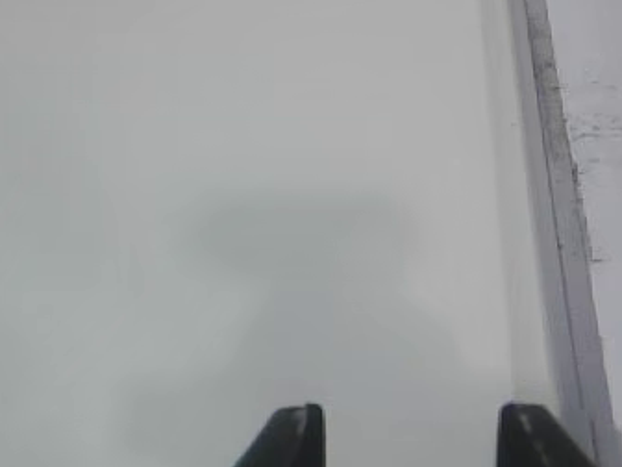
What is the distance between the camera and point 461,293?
0.367 meters

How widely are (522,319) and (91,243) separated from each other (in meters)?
0.195

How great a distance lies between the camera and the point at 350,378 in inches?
13.91

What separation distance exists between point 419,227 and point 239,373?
99 millimetres

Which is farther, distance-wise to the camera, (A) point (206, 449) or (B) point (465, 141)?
(B) point (465, 141)

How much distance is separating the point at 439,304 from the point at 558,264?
5.1 cm

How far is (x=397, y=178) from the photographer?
411 millimetres

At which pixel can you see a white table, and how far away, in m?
(173, 151), 0.446 m

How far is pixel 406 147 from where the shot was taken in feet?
1.385

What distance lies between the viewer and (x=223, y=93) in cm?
46.6

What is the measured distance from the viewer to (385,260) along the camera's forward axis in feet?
1.262

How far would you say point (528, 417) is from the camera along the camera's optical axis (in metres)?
0.109

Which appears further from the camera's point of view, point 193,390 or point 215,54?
point 215,54

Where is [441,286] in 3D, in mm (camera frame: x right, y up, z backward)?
(54, -22, -372)

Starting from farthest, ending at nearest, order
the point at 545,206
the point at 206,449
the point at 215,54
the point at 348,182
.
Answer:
the point at 215,54
the point at 348,182
the point at 545,206
the point at 206,449

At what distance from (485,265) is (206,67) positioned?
0.634 feet

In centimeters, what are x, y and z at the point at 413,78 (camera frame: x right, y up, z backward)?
(5.1, 7.7, -45.0)

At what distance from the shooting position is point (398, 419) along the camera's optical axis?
0.339 metres
